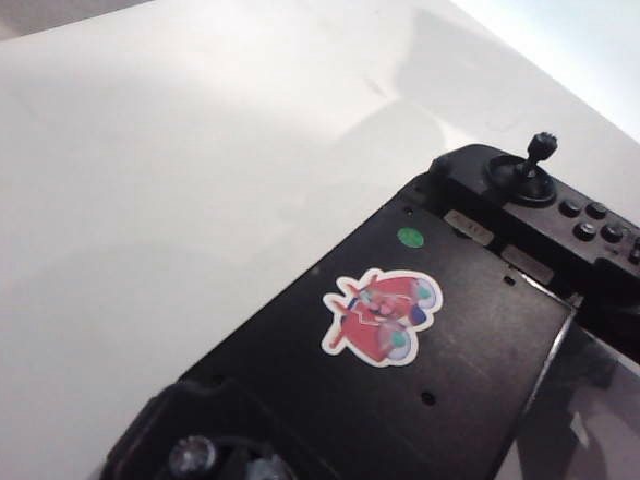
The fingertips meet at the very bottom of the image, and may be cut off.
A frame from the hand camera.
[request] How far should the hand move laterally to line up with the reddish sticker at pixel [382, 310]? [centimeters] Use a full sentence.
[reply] Compared with the fingertips, the reddish sticker at pixel [382, 310] sits off to the side by 3.5 centimeters right.
